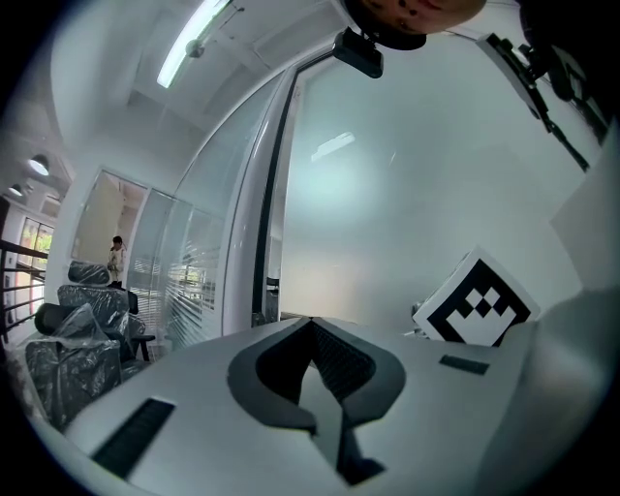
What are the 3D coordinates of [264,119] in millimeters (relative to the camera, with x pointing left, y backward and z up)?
(143, -359, 402)

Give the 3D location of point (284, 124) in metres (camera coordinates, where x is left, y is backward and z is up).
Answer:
(0.089, -0.406, 0.421)

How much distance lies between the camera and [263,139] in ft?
1.049

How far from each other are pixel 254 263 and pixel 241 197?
140 millimetres

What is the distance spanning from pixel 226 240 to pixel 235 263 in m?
0.062

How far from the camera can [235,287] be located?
223 mm

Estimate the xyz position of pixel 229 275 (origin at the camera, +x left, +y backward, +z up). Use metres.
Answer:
(0.142, -0.234, -0.048)

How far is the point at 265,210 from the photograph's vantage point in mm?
307

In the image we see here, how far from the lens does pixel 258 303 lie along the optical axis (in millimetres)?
255

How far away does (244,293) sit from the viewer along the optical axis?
22.7 centimetres

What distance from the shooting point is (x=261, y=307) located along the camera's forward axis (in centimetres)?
25.7

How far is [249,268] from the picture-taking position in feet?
0.793

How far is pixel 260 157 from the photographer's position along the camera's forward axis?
11.84 inches

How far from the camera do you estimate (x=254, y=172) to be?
0.285m

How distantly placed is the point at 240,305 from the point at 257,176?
0.844 ft
